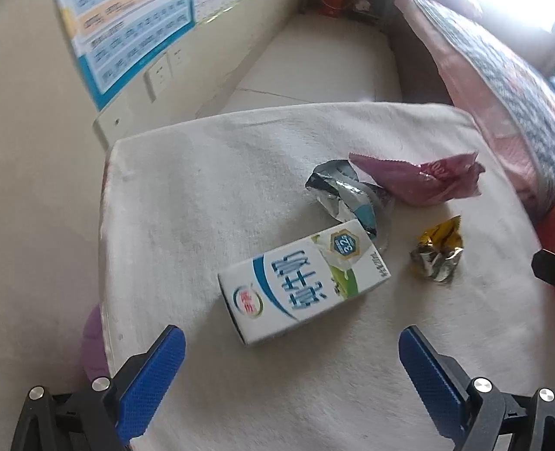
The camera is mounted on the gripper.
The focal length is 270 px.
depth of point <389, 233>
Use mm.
Around 232 millimetres.
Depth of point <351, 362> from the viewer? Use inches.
Around 7 inches.
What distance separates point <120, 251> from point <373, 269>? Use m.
Around 0.21 metres.
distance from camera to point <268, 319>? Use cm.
Around 15 centimetres.
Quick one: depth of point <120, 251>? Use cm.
Around 20 centimetres.
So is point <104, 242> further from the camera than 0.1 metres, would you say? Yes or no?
Yes.
